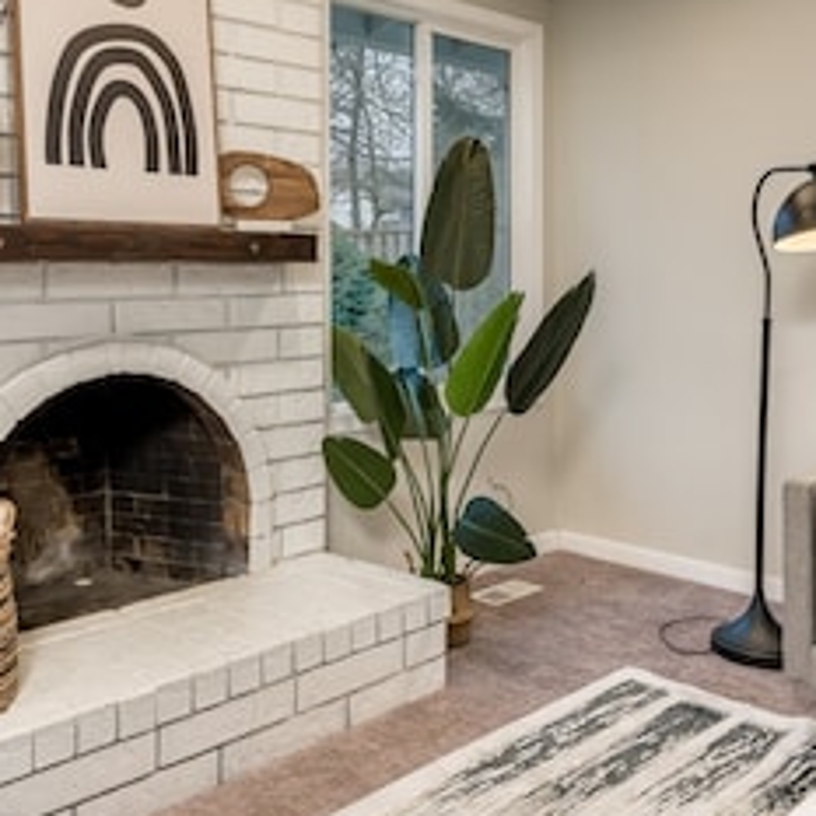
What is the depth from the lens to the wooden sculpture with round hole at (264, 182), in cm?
298.0
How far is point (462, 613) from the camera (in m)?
3.219
